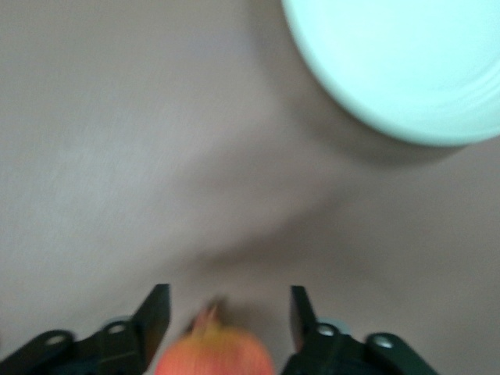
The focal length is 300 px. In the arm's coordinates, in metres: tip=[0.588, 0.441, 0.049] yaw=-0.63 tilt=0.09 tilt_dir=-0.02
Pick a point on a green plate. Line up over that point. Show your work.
Green plate: pixel (406, 70)
Going straight down, the gripper lands at: (230, 266)
Offset right in the image ≈ 0.125 m
Offset up in the image ≈ 0.139 m
Image right, in the arm's axes = (cos(yaw), sin(yaw)) = (cos(-0.63), sin(-0.63)) = (0.808, -0.589)
Image up, in the arm's axes = (-sin(yaw), cos(yaw)) = (0.589, 0.808)
Move = offset right * image right + offset up * image up = 0.125 * (0.808, -0.589) + 0.139 * (0.589, 0.808) = (0.183, 0.039) m
Goal = tip + move = (0.588, 0.441) + (0.183, 0.039) = (0.771, 0.480) m
Length of the move = sqrt(0.183^2 + 0.039^2) = 0.187 m
Lined up before moving (within 0.02 m)? 0.187 >= 0.02, so no
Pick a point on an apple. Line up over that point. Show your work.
Apple: pixel (213, 353)
Going straight down, the gripper lands at: (230, 266)
Offset right in the image ≈ -0.010 m
Offset up in the image ≈ -0.022 m
Image right, in the arm's axes = (cos(yaw), sin(yaw)) = (cos(-0.63), sin(-0.63)) = (0.808, -0.589)
Image up, in the arm's axes = (-sin(yaw), cos(yaw)) = (0.589, 0.808)
Move = offset right * image right + offset up * image up = -0.010 * (0.808, -0.589) + (-0.022) * (0.589, 0.808) = (-0.021, -0.012) m
Goal = tip + move = (0.588, 0.441) + (-0.021, -0.012) = (0.567, 0.429) m
Length of the move = sqrt((-0.021)^2 + (-0.012)^2) = 0.024 m
Lined up before moving (within 0.02 m)? 0.024 >= 0.02, so no
